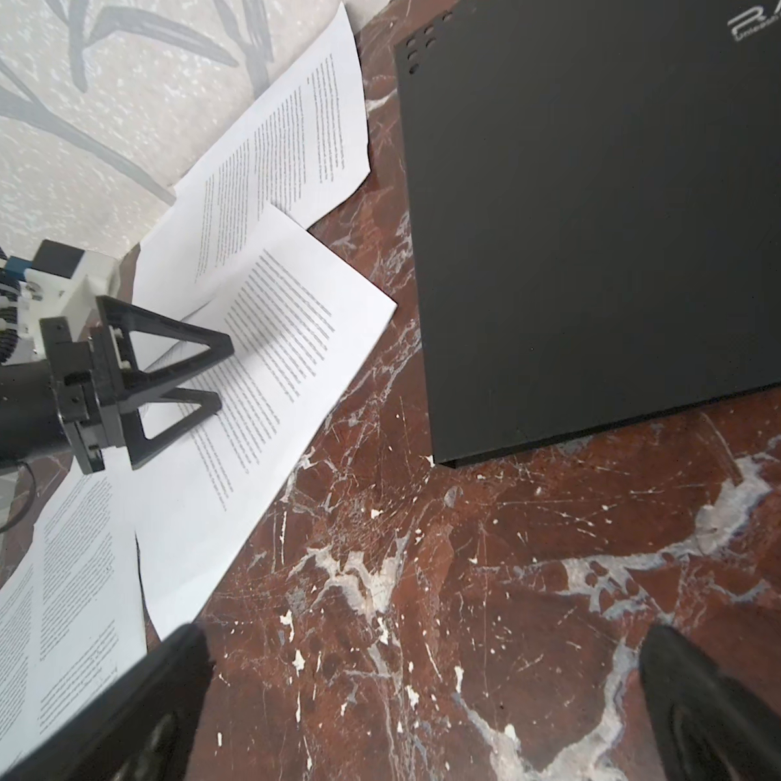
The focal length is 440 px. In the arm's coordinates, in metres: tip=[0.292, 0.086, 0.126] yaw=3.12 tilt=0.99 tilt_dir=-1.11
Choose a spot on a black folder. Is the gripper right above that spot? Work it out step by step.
Black folder: pixel (690, 202)
Where the gripper would land: (576, 609)
Error right in the image ≈ 0.073 m
Error up in the image ≈ 0.157 m
Image right, in the arm's axes = (cos(yaw), sin(yaw)) = (cos(3.12), sin(3.12)) = (-1.000, 0.022)
Image up, in the arm's axes = (-sin(yaw), cos(yaw)) = (-0.022, -1.000)
Move = error right * image right + error up * image up = 0.073 * (-1.000, 0.022) + 0.157 * (-0.022, -1.000) = (-0.076, -0.155) m
Target = tip + move = (0.292, 0.086) + (-0.076, -0.155) = (0.216, -0.069) m
Length of the move = sqrt((-0.076)^2 + (-0.155)^2) = 0.173 m
Lined up (within 0.02 m)? 0.173 >= 0.02, so no
